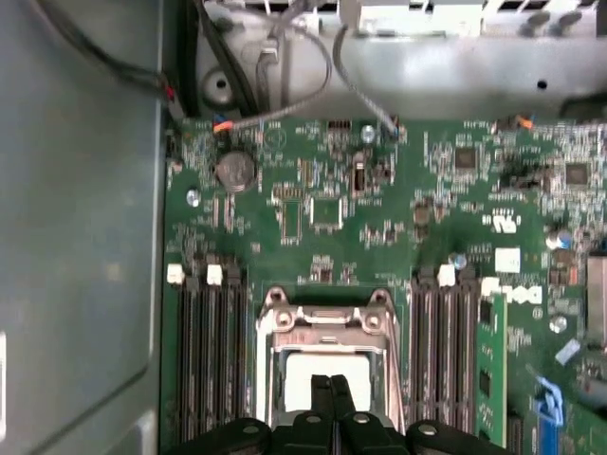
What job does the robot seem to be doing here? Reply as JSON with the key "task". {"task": "working on a computer motherboard"}
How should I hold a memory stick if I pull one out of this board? By its edges, avoiding the contacts
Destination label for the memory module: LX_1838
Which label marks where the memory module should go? The memory module should go to LX_1838.
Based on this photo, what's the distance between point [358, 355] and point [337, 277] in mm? Approximately 42 millimetres.
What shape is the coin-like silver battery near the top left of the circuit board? It is round, like a coin.
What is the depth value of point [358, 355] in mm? About 192 millimetres from the camera.
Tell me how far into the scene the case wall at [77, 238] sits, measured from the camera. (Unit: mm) It's about 137 millimetres away.
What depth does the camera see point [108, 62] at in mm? Depth: 140 millimetres.
